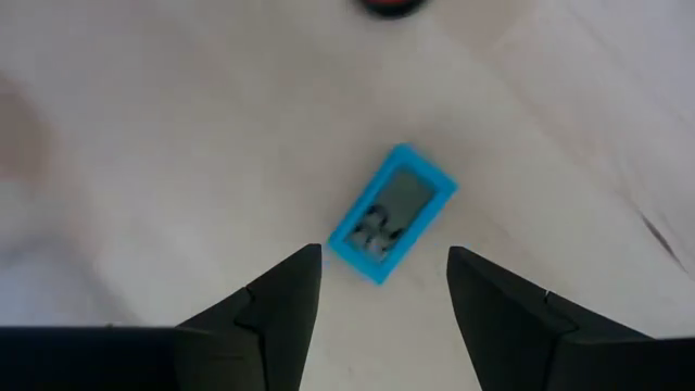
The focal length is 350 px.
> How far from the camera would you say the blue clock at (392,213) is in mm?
170
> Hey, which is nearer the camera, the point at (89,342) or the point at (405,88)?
point at (89,342)
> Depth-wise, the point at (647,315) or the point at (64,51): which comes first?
point at (647,315)
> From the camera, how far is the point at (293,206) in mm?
188
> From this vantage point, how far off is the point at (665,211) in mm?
165
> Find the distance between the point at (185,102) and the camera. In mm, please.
191
